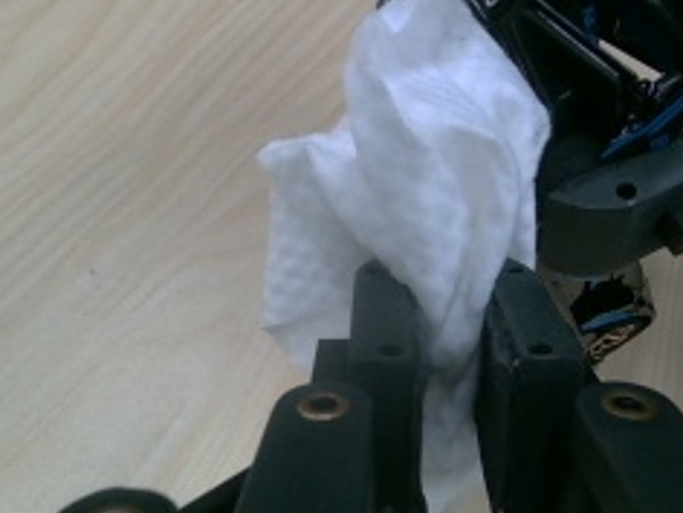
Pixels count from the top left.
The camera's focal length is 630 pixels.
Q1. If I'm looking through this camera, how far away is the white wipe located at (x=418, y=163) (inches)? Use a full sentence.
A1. The depth of the white wipe located at (x=418, y=163) is 3.6 in.

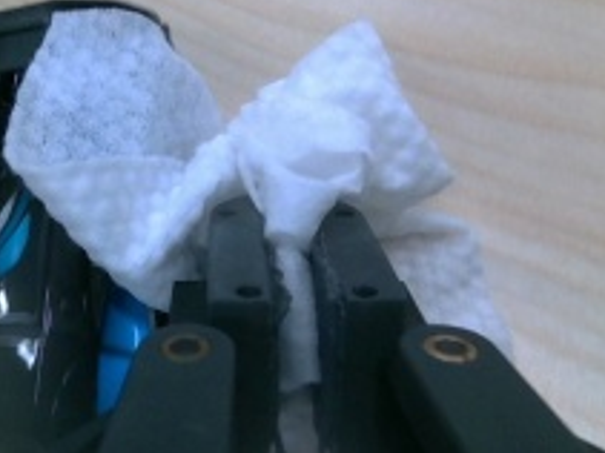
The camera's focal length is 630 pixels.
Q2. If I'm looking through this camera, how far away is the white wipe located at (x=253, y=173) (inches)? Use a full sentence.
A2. The depth of the white wipe located at (x=253, y=173) is 3.3 in.

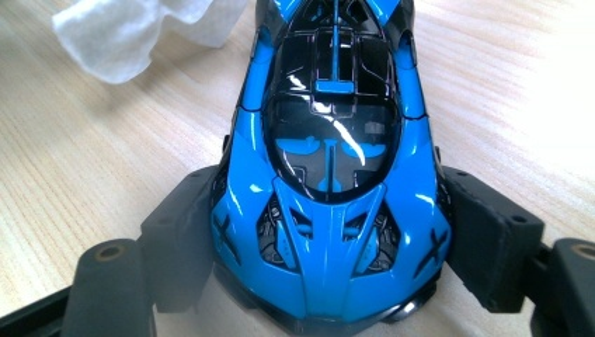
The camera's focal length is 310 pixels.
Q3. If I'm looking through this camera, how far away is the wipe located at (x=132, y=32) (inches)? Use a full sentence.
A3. The depth of the wipe located at (x=132, y=32) is 4.4 in.

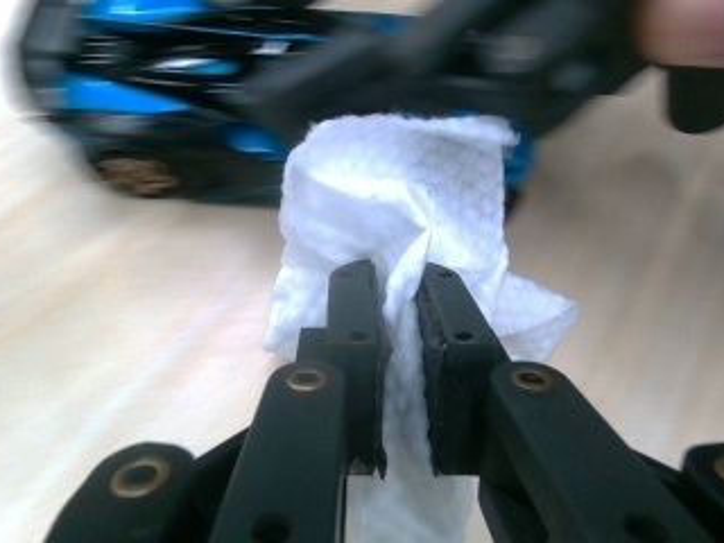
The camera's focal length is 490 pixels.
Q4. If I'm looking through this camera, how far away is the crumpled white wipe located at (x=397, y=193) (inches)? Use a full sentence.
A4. The depth of the crumpled white wipe located at (x=397, y=193) is 3.3 in.

